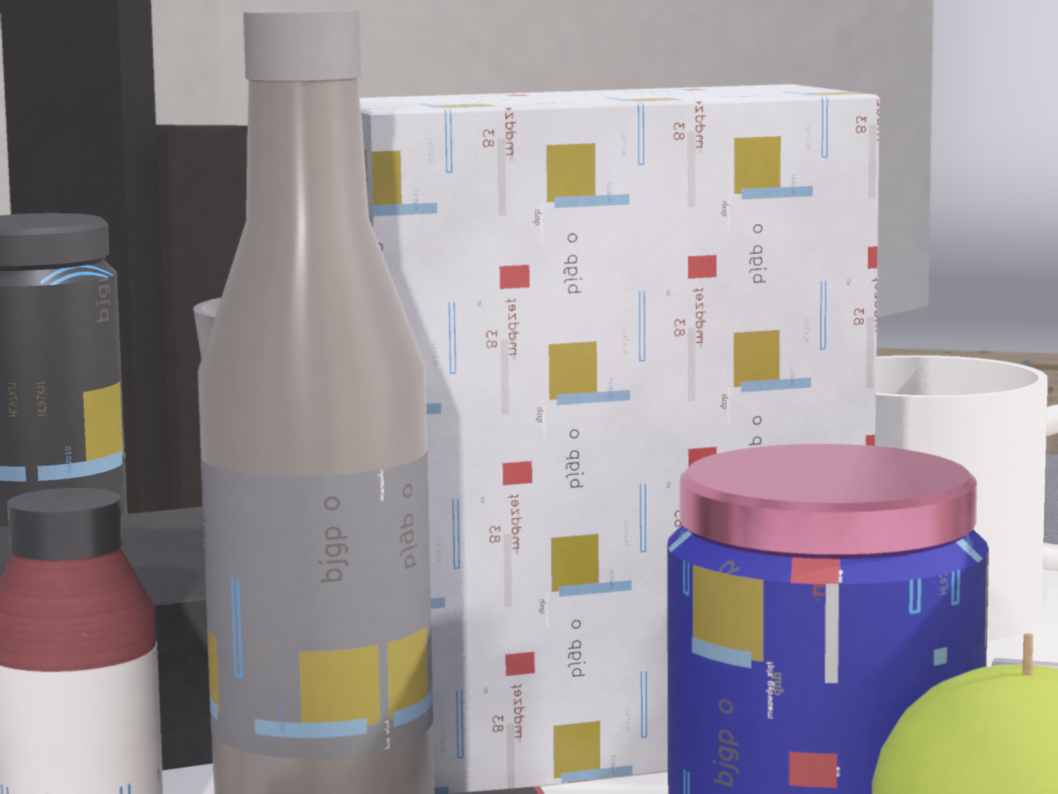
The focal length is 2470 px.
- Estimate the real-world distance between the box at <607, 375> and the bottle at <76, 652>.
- 17.5 centimeters
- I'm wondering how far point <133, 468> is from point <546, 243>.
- 211.4 centimeters
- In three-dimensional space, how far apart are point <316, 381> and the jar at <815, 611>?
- 14.0 centimeters
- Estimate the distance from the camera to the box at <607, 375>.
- 72.0 centimeters
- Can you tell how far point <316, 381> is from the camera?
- 62.4 centimeters
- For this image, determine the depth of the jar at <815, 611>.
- 63.1 centimeters
